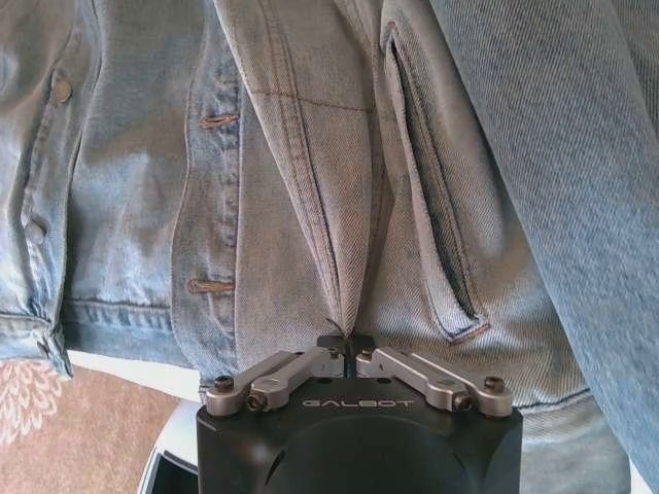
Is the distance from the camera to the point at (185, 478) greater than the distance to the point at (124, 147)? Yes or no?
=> Yes
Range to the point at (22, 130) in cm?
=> 30.6 cm
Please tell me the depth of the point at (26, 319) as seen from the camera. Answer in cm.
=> 30.8 cm
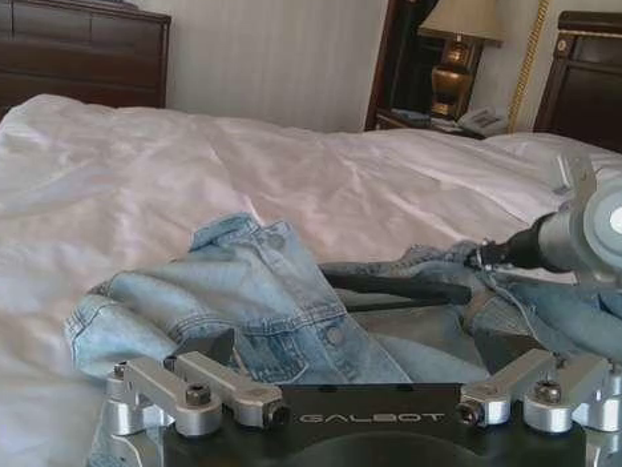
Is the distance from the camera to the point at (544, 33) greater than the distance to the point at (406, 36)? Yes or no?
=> No
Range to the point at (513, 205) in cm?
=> 110.9 cm
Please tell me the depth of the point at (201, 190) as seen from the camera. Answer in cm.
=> 94.0 cm
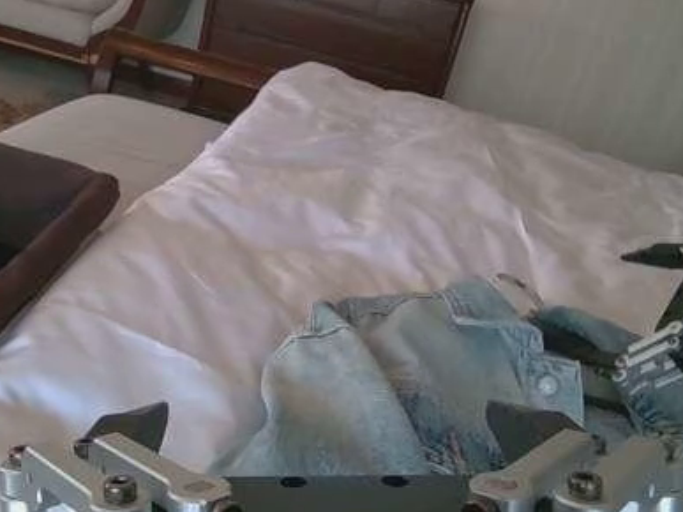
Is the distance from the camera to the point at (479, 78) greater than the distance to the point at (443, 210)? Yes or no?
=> Yes
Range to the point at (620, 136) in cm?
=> 349.5 cm
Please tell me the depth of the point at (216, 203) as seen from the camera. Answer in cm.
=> 72.4 cm
